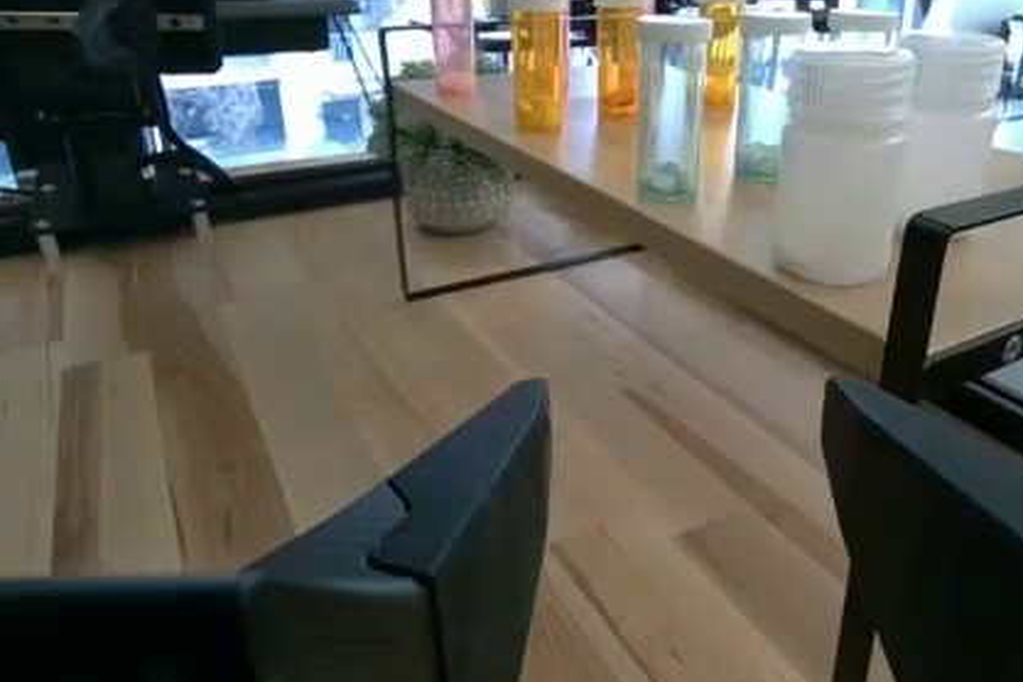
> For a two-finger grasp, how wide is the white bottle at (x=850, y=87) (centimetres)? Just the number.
3.0
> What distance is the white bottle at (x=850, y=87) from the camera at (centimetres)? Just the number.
19.9
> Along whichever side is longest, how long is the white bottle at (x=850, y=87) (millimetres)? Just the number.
63
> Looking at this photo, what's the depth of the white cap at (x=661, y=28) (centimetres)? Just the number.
25.9
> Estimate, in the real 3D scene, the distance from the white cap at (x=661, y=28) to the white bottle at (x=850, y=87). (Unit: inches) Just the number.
3.2
